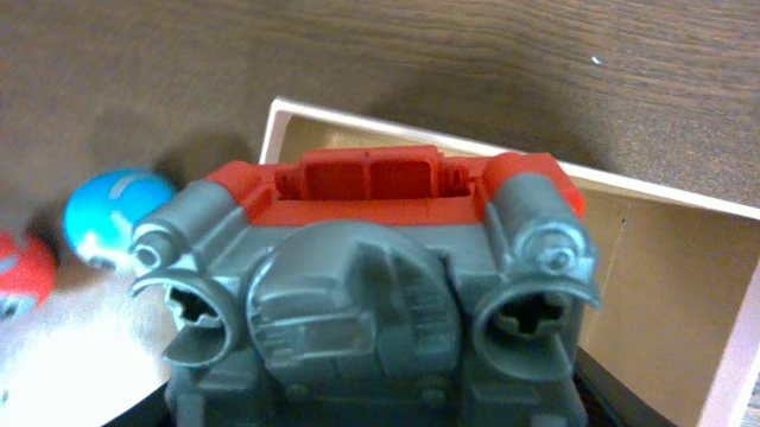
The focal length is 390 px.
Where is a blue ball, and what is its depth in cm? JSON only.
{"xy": [125, 193], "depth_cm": 20.9}
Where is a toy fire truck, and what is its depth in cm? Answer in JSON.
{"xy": [373, 272], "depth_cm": 6.2}
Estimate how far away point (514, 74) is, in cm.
22.7
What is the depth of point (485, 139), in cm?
23.2
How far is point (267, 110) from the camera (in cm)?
24.6
